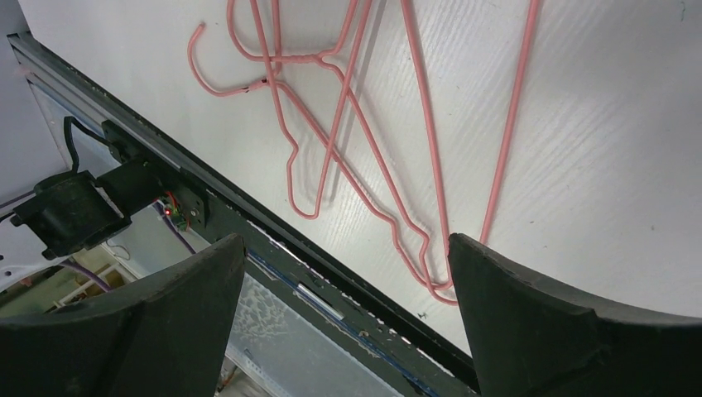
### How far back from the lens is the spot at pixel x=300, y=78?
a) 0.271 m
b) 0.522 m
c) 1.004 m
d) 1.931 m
a

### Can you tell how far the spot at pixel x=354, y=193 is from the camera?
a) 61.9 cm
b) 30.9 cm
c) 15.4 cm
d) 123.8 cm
b

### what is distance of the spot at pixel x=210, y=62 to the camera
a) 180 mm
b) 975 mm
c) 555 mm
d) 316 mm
d

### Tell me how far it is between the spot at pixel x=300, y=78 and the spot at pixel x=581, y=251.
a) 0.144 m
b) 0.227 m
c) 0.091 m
b

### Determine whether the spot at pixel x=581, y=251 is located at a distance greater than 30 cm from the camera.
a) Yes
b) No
b

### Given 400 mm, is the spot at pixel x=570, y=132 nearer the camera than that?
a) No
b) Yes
b

